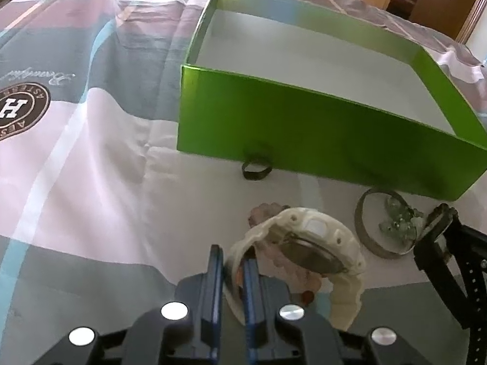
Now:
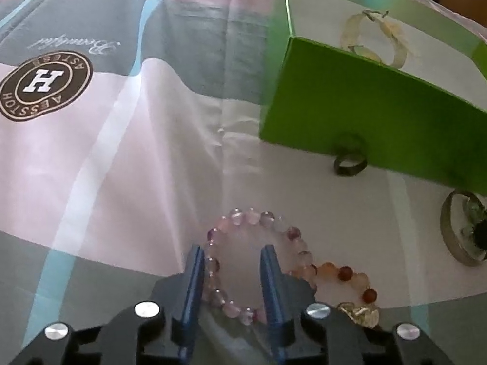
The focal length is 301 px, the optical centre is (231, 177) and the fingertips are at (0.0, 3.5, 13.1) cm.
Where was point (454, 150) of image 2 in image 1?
[372, 154]
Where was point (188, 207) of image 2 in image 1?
[115, 205]
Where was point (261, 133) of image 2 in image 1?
[178, 147]
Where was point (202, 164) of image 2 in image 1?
[128, 173]
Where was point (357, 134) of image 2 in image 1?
[265, 144]
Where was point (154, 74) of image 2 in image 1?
[95, 101]
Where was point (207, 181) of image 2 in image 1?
[131, 186]
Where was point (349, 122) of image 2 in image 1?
[257, 134]
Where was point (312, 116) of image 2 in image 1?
[215, 130]
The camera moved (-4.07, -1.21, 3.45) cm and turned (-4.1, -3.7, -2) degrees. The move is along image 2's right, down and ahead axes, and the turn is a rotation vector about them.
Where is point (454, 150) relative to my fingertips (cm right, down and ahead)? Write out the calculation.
In image 1: (372, 154)
Lens distortion: too large to triangulate
Depth: about 15.9 cm
Right of the camera: about 14.9 cm
Down from the camera: about -1.8 cm
From the fingertips = (right, down, depth) - fingertips = (14.9, -1.8, 15.9) - (0.0, 3.5, 13.1) = (14.9, -5.3, 2.8) cm
Between the fingers? no
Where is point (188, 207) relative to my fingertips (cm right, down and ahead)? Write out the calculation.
In image 1: (115, 205)
Lens distortion: too large to triangulate
Depth: about 13.4 cm
Right of the camera = (x - centre x) * depth / focal length = (188 - 231) * 13.4 / 301 = -1.9 cm
Down from the camera = (y - centre y) * depth / focal length = (207 - 177) * 13.4 / 301 = 1.3 cm
From the fingertips = (right, down, depth) - fingertips = (-1.9, 1.3, 13.4) - (0.0, 3.5, 13.1) = (-1.9, -2.2, 0.3) cm
Between the fingers? no
